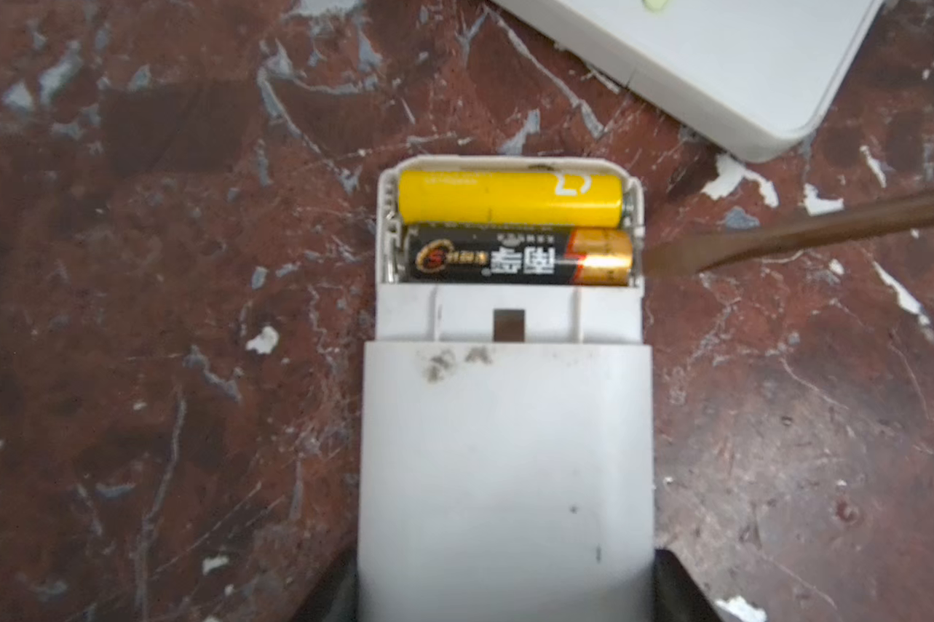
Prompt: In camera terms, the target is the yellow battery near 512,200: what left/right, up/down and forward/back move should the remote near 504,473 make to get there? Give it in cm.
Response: 0.2 cm right, 4.6 cm up and 1.0 cm forward

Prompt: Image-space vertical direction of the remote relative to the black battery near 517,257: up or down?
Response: Down

